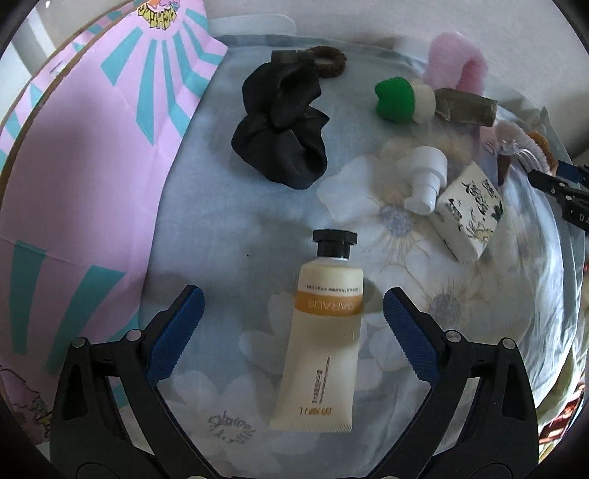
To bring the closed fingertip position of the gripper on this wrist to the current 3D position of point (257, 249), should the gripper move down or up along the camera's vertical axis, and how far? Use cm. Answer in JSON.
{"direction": "up", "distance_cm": 2.8}

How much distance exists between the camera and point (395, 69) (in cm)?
18.6

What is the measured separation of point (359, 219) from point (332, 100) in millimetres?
114

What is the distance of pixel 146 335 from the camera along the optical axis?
6.7 cm

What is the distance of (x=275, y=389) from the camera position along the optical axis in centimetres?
10.5

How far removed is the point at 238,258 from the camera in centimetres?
12.8

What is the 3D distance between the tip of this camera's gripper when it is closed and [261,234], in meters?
0.04

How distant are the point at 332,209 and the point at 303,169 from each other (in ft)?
0.11

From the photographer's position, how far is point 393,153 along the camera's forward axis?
0.522 feet

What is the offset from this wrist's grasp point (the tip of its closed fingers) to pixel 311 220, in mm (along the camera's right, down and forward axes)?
(11, -45, 6)

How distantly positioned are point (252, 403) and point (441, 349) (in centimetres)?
10.1

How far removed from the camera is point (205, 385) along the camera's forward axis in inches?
4.03

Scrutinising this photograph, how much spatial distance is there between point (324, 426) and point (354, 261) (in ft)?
0.31

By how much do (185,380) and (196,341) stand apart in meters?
0.03

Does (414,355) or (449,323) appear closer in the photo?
(414,355)

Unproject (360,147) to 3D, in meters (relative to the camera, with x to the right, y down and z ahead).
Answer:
(0.051, -0.069, 0.159)

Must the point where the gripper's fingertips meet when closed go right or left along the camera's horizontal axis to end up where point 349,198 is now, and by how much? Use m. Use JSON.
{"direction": "right", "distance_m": 0.037}

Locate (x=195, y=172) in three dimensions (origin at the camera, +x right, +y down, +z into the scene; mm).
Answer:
(-70, -46, 146)

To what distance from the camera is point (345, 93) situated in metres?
0.18

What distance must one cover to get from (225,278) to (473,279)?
0.17 meters

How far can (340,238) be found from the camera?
109 mm

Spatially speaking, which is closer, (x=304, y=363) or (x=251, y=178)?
(x=304, y=363)

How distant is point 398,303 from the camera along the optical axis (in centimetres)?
9.4

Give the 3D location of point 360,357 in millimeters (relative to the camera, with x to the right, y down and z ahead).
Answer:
(39, 69, 114)

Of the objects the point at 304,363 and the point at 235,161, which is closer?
the point at 304,363
